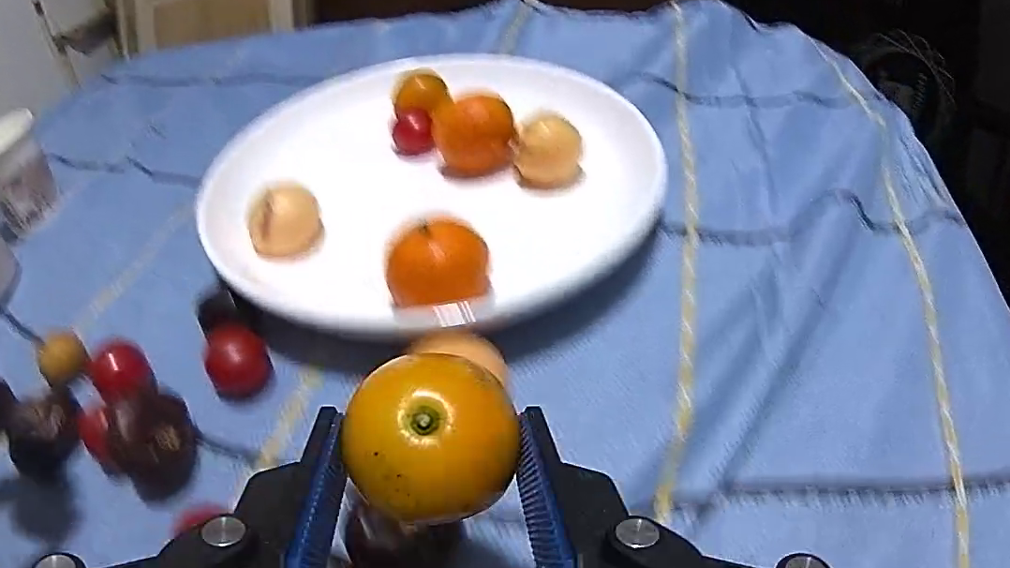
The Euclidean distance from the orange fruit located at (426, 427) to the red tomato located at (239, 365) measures 16 cm.
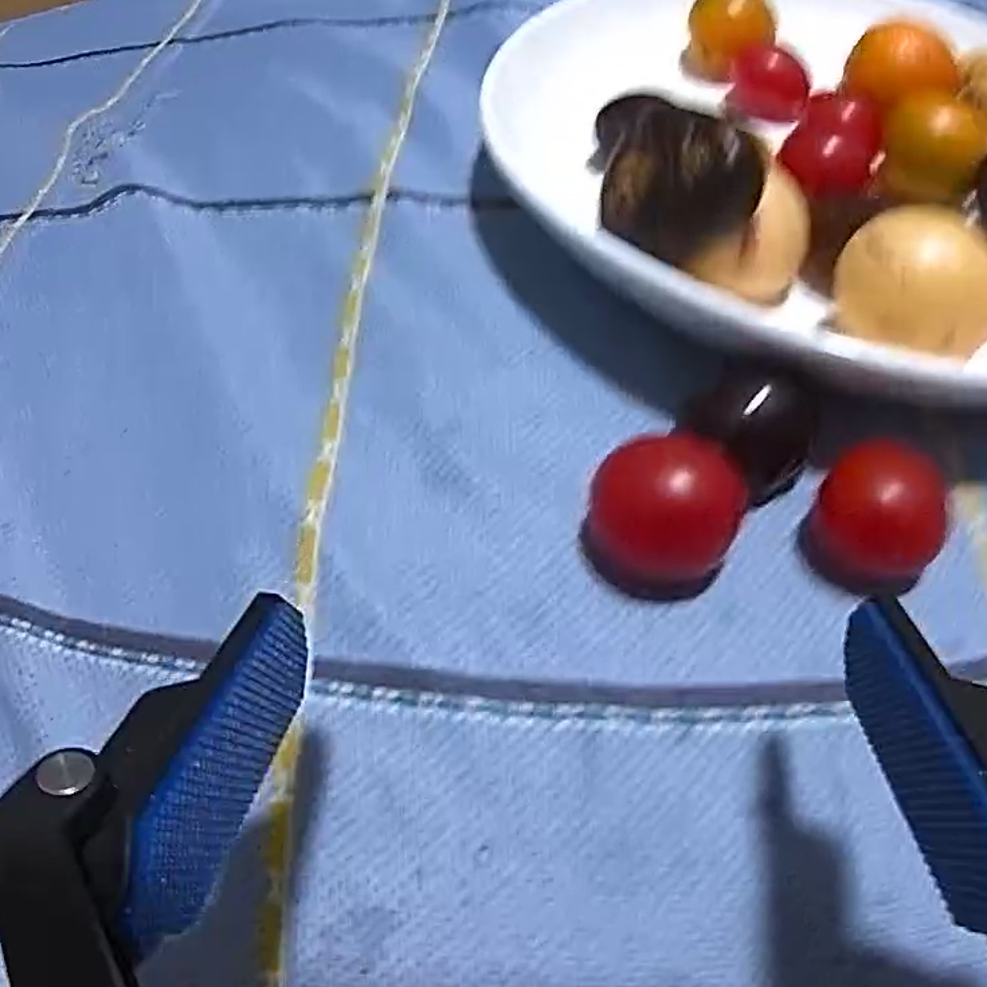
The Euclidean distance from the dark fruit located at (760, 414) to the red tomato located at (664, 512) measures 4 cm.
